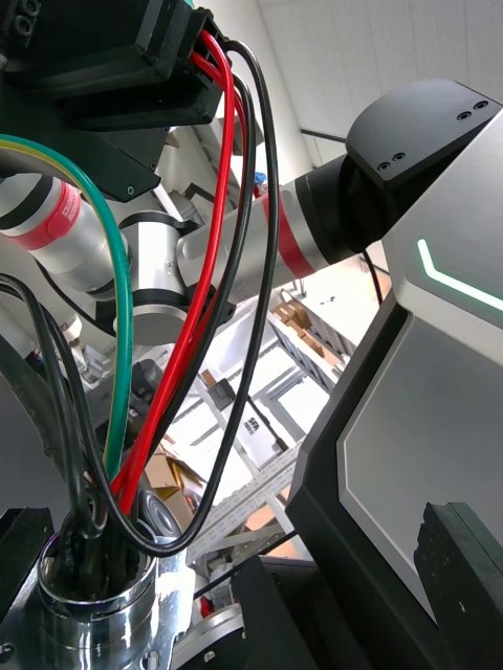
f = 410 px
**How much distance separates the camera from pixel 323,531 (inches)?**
8.6

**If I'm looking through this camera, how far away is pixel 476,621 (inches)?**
3.3

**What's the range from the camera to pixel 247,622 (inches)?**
9.5

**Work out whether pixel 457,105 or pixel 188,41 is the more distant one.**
pixel 457,105

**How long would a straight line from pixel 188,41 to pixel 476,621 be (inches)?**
5.8

